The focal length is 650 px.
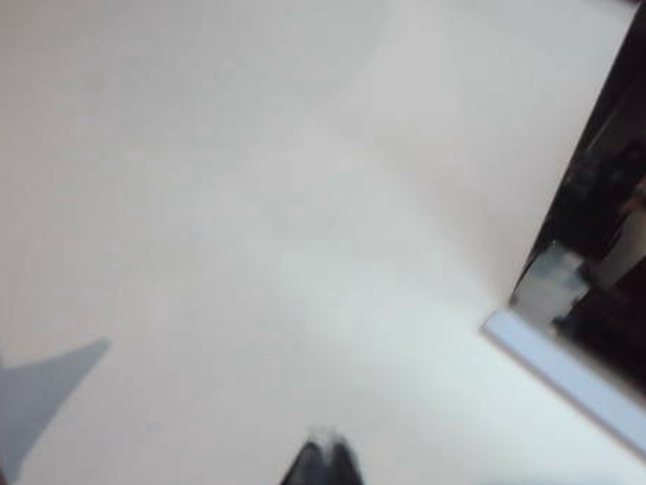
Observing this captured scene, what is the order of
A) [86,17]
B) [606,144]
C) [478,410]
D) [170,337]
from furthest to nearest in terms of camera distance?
[86,17]
[170,337]
[478,410]
[606,144]

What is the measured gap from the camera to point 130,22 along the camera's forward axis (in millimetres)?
634

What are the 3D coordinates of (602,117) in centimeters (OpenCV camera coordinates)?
(13.9, -6.2, 30.9)

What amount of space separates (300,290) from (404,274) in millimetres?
70

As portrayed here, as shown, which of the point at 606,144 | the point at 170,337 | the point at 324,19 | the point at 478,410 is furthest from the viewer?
the point at 324,19

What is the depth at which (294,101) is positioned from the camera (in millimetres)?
523

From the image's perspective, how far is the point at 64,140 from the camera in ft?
1.876

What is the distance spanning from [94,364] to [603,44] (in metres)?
0.426

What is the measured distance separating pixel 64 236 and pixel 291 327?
0.207 metres

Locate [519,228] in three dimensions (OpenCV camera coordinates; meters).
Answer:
(0.128, -0.009, 0.412)

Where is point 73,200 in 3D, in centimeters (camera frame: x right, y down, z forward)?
(-19.6, -3.4, 53.3)

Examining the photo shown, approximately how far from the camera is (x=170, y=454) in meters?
0.404

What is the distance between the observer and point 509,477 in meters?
0.345

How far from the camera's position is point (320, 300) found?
42.8 centimetres

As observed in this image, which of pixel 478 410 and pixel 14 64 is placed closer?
pixel 478 410

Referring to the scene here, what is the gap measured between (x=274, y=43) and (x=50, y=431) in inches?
13.52

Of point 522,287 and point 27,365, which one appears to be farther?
point 27,365

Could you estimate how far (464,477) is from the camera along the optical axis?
0.351 meters

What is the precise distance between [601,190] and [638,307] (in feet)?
0.211

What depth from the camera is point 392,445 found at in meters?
0.370

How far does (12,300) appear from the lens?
49.8 cm

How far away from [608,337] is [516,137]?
0.163m

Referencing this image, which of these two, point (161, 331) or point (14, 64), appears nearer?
point (161, 331)
